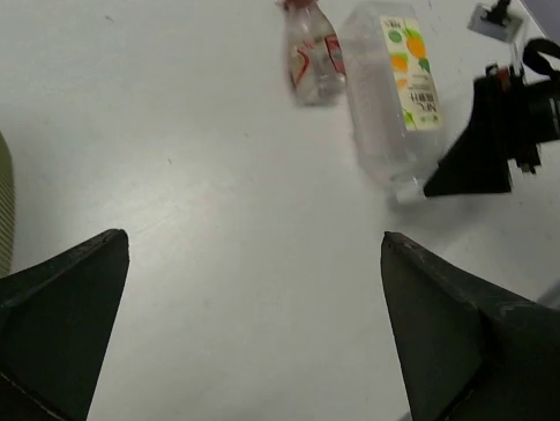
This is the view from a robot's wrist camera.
Q1. Is the spot at pixel (531,398) or the spot at pixel (230,353) the nearer one?
A1. the spot at pixel (531,398)

Q2. Estimate depth: the spot at pixel (165,270).
A2. 441 millimeters

Q3. What is the depth value of the spot at pixel (400,190)?
A3. 525 millimeters

Q4. How far away from the viewer does the spot at pixel (378,78) sit?
A4. 493 millimeters

Q5. Depth estimate for the spot at pixel (359,412), please.
A5. 467 millimeters

